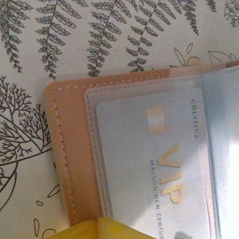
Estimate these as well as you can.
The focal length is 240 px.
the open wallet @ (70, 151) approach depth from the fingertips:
0.8 cm
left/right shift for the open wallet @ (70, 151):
Left by 1.0 cm
